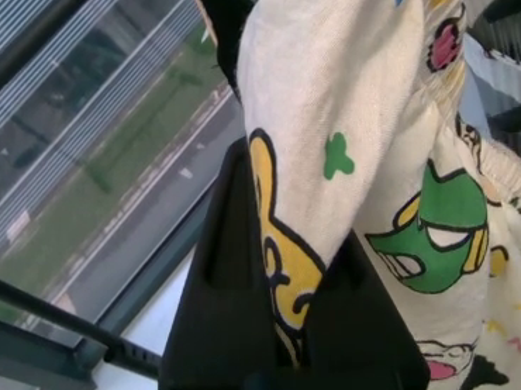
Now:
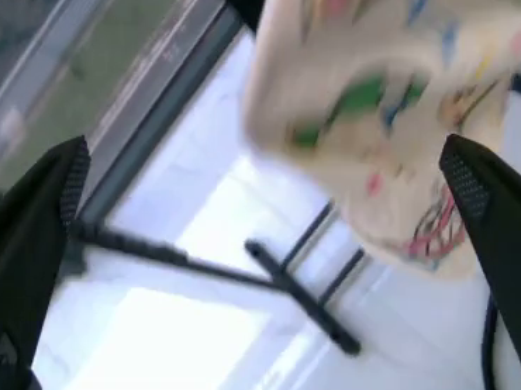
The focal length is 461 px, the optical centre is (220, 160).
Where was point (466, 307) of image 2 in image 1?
out of view
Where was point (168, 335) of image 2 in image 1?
out of view
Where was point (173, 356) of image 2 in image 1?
out of view
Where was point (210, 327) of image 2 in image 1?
out of view
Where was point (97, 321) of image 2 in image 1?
out of view
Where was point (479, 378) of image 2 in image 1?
out of view
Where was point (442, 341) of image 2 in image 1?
out of view
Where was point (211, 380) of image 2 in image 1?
out of view
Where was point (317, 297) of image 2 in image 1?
out of view
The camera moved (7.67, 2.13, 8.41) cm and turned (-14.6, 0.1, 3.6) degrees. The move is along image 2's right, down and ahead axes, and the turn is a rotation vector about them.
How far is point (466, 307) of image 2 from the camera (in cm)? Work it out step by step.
Same point in image 1: out of view, so can't triangulate
Estimated depth: about 92.6 cm
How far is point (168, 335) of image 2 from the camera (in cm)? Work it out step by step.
Same point in image 1: out of view, so can't triangulate
Estimated depth: about 127.7 cm
